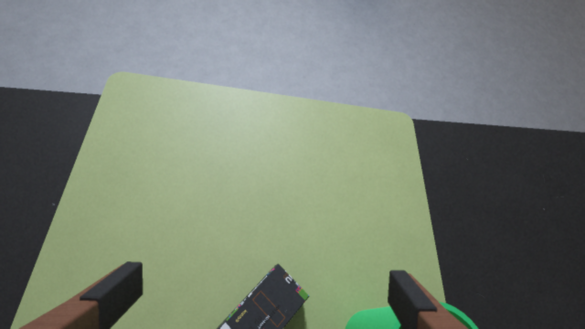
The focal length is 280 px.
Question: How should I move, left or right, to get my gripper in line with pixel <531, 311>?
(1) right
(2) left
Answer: 1

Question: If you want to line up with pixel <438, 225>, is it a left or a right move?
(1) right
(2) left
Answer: 1

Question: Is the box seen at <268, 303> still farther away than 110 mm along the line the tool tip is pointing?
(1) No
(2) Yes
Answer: 1

